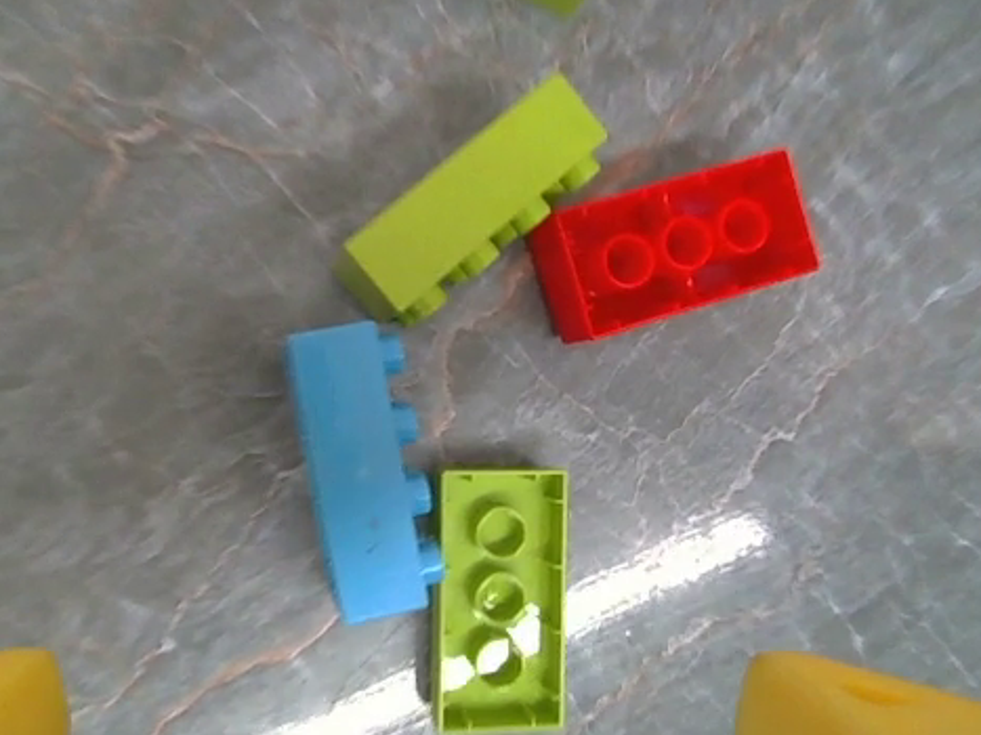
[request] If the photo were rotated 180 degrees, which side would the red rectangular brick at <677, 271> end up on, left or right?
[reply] left
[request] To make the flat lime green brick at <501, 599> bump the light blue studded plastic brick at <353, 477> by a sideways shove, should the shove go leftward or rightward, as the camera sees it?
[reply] leftward
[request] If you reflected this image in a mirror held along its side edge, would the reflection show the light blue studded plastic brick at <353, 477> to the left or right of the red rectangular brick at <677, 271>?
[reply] right
